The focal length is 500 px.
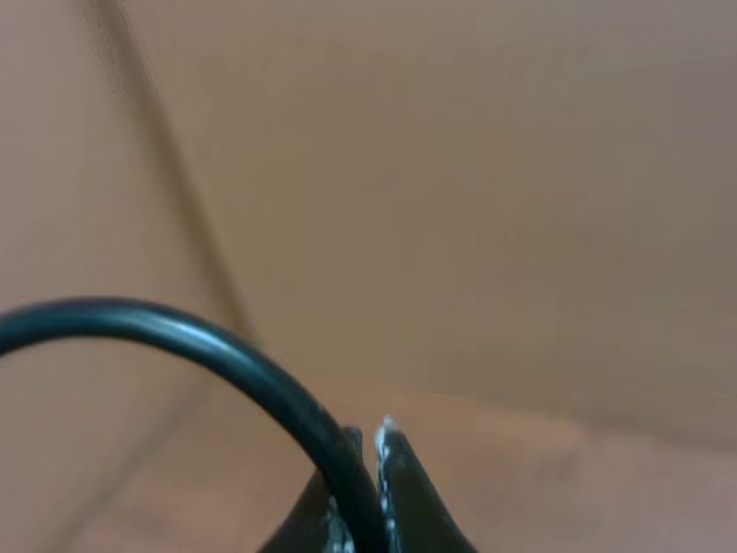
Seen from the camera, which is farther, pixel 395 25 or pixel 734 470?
pixel 734 470

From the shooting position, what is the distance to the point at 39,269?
0.53 metres

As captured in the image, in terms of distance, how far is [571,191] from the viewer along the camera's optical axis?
1.345 feet

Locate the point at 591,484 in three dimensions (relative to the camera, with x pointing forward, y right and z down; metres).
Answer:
(0.468, 0.213, 0.199)

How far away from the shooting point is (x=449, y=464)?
52.4cm

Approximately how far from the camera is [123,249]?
0.60 meters

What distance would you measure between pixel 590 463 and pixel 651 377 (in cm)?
10.4

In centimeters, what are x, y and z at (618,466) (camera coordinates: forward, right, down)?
(47.8, 24.4, 18.5)

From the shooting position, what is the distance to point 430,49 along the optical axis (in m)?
0.40

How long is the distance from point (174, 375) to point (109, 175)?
0.27 metres

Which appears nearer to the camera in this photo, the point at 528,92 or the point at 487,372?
the point at 528,92

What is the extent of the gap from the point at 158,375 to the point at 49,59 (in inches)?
15.00

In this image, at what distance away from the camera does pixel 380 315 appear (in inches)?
22.87

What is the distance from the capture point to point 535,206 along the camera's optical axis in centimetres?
43.1

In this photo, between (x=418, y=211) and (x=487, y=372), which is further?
(x=487, y=372)

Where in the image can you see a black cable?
[118, 317]

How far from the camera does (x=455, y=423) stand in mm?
568

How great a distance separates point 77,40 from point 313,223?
0.31 meters
